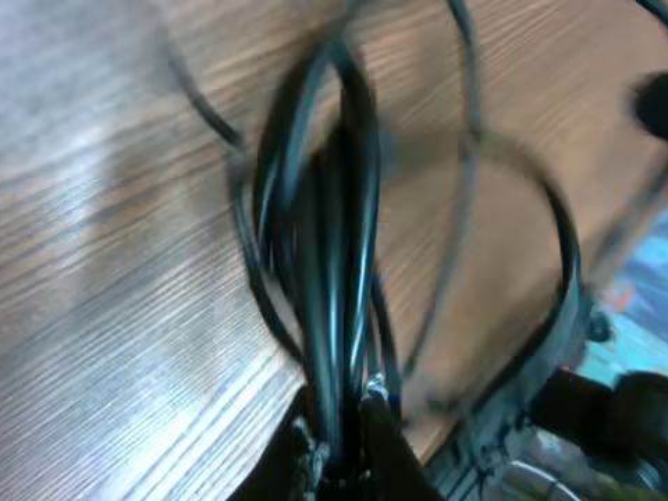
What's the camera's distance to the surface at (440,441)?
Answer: ~0.41 m
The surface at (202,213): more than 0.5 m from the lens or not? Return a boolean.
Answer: false
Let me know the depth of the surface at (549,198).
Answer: ~0.47 m
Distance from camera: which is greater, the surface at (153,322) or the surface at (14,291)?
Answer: the surface at (153,322)
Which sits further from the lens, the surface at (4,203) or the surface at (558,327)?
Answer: the surface at (558,327)
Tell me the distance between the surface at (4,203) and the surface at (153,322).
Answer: ~0.09 m
